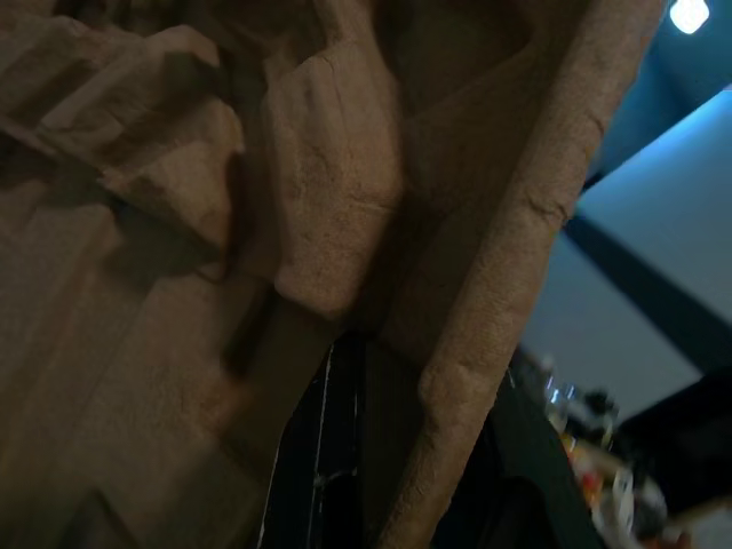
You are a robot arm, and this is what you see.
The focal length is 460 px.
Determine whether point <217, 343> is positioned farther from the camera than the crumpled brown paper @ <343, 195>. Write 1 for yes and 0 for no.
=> 1
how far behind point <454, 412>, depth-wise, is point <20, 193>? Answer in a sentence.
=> That's about 0.085 m.
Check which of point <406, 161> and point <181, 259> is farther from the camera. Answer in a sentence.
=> Point <181, 259>, it's more distant.
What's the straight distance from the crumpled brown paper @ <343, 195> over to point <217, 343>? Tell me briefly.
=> 0.049 m
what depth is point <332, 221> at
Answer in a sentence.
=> That's 0.089 m.
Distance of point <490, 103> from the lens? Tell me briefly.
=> Maybe 0.092 m.
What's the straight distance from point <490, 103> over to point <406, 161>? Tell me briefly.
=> 0.020 m or so.
